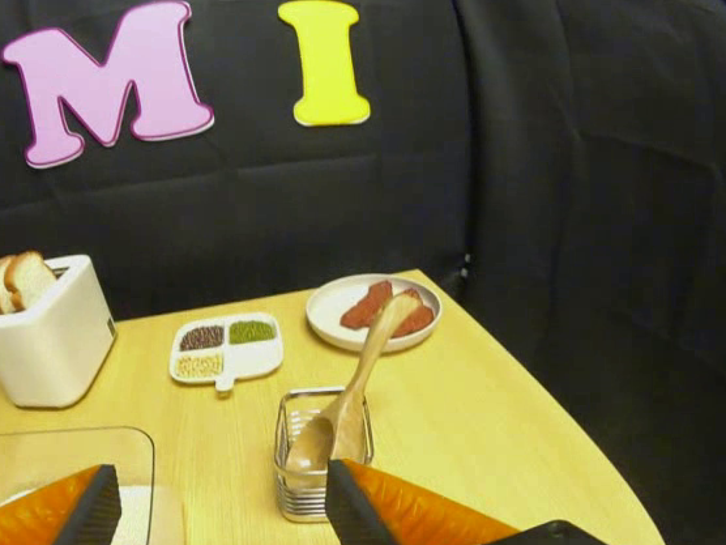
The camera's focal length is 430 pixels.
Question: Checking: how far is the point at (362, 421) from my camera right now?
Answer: Somewhere near 322 mm.

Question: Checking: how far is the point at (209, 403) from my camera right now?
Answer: Somewhere near 465 mm.

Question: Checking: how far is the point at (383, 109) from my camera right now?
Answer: Somewhere near 832 mm.

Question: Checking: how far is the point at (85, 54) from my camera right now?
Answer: Somewhere near 526 mm.

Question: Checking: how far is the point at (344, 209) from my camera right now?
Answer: Somewhere near 872 mm.

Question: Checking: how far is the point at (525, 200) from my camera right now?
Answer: Somewhere near 909 mm.

